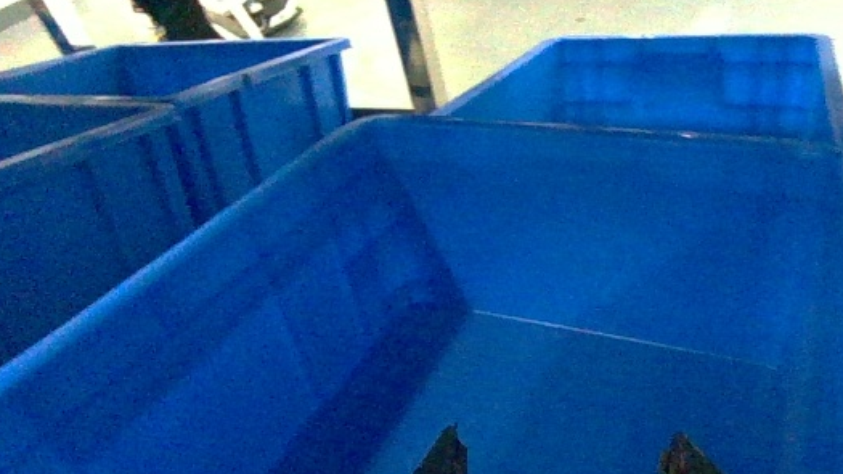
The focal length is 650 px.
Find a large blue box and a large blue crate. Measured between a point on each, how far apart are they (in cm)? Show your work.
Large blue box: pixel (729, 84), depth ≈ 76.1 cm
Large blue crate: pixel (256, 100), depth ≈ 78.6 cm
Gap in the image plane ≈ 57.1 cm
Depth gap = 78.6 - 76.1 = 2.5 cm
Straight-line distance = √(gap in the image plane² + depth gap²) = √(57.1² + 2.5²) = 57.2 cm
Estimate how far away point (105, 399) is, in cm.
29.3
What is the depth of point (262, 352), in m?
0.388
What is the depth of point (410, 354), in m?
0.495
